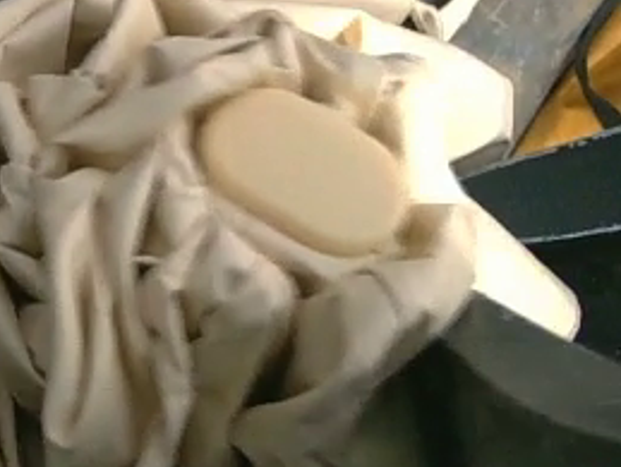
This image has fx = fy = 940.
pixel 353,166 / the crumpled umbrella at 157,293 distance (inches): 1.1
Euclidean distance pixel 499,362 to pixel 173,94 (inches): 1.7
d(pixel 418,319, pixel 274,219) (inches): 0.7
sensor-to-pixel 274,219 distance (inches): 4.1
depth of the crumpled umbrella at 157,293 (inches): 3.9
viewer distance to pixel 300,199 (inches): 4.1
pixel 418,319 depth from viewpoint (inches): 3.9
